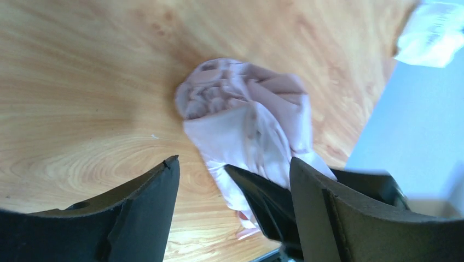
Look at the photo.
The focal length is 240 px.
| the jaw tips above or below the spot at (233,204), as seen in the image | above |
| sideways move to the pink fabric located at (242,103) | right: 6 mm |
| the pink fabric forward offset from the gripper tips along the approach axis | 34 mm |
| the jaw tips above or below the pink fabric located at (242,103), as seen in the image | below |
